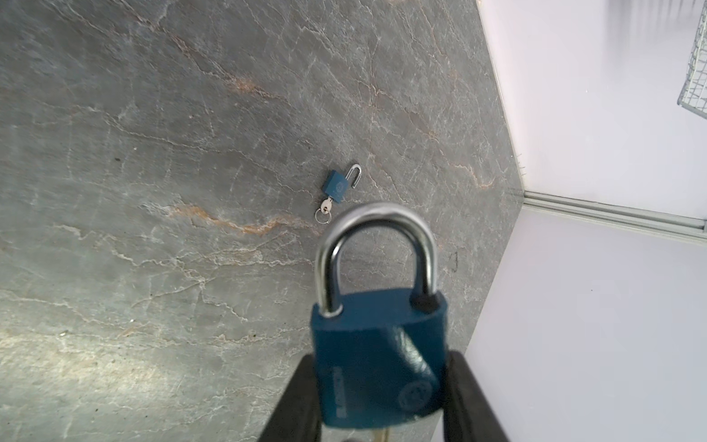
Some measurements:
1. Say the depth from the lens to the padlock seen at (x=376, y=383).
Roughly 8.3cm.
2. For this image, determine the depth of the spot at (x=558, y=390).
Roughly 60.5cm.
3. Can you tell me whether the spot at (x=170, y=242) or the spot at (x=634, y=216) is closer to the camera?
The spot at (x=170, y=242).
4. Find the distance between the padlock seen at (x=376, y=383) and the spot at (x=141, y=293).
Roughly 21.5cm.
